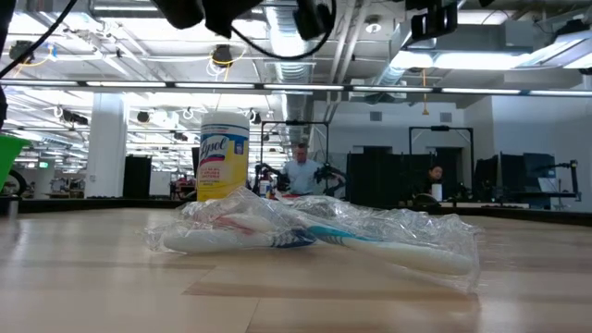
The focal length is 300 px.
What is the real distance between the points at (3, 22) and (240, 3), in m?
0.320
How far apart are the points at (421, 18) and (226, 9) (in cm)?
25.4
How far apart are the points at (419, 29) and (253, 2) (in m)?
0.221
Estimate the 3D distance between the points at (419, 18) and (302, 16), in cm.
18.4
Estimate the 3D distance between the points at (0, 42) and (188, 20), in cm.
25.0
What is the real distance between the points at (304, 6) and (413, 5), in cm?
15.9
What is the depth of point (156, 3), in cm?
36.3
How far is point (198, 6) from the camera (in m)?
0.389
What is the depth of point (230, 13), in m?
0.378
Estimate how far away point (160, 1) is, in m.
0.353
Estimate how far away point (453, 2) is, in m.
0.350
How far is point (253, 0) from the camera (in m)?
0.356
